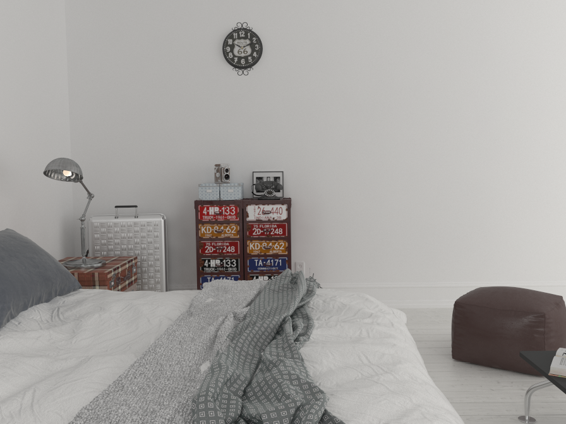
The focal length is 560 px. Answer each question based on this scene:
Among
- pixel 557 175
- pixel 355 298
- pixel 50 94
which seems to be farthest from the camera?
pixel 557 175

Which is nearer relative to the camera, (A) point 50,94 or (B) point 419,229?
(A) point 50,94

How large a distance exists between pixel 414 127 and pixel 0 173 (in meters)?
3.07

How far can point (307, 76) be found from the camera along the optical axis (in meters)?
4.57

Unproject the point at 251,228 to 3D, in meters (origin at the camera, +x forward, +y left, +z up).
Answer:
(4.39, 0.25, -0.13)

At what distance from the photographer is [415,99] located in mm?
4562

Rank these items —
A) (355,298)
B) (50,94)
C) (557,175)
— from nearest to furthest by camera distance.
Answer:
1. (355,298)
2. (50,94)
3. (557,175)

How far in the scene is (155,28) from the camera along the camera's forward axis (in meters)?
4.57

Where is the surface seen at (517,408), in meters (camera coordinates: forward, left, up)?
(2.69, -1.13, -0.94)

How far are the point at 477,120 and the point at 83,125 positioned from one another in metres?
3.24

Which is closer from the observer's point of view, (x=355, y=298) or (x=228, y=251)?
(x=355, y=298)

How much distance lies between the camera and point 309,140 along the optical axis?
4605 millimetres

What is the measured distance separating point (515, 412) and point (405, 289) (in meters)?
2.05

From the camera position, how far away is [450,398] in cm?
281

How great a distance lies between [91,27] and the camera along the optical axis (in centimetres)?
458

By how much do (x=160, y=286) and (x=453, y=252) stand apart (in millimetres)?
2417

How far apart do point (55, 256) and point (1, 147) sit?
3.57 ft

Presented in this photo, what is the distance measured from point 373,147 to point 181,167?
1.59 meters

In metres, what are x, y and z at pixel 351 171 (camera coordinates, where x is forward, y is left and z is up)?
(4.62, -0.57, 0.33)

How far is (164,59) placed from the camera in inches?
180

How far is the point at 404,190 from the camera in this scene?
15.2 ft

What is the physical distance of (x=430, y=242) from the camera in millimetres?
4647
